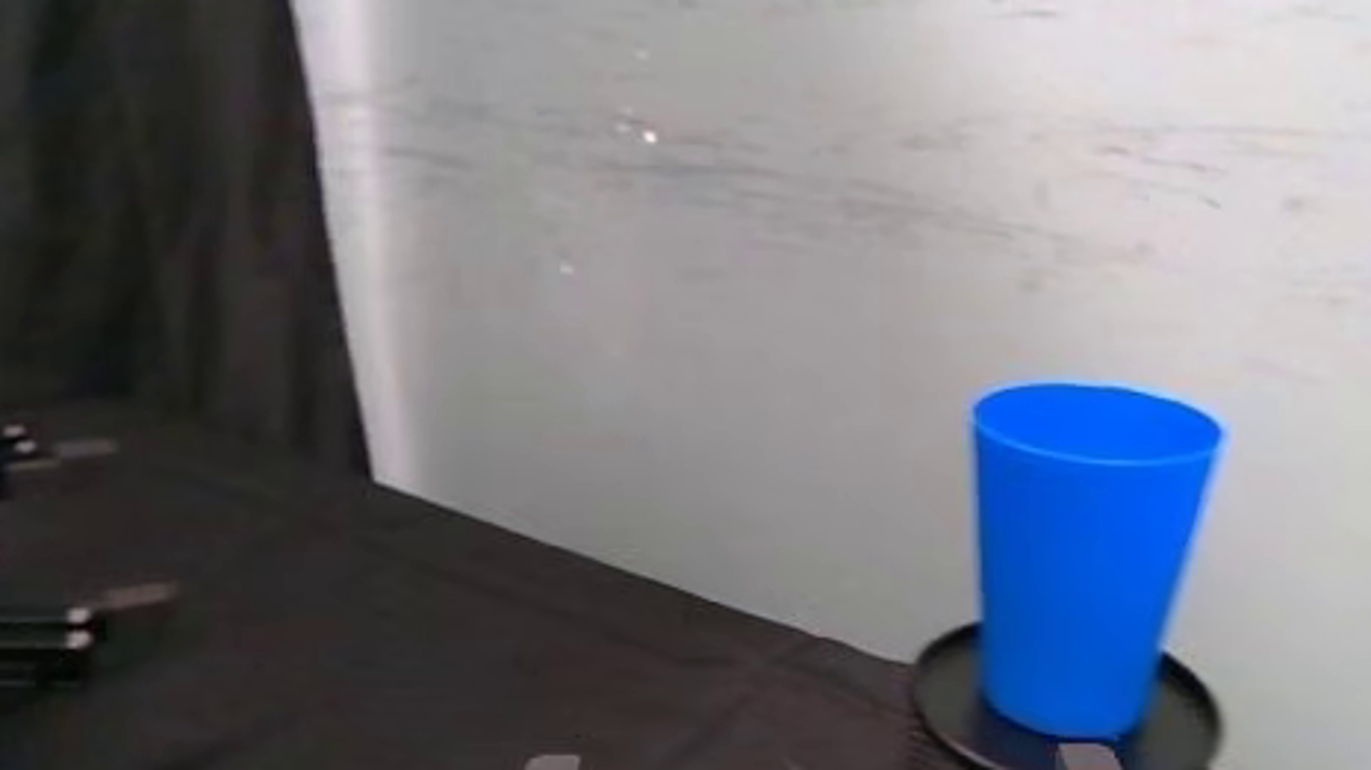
Measured across, the blue cup at x=1095, y=470 comes to 5 centimetres.
Physically, the blue cup at x=1095, y=470 is about 9 centimetres in length.
The estimated depth of the blue cup at x=1095, y=470 from the camera is 27 centimetres.
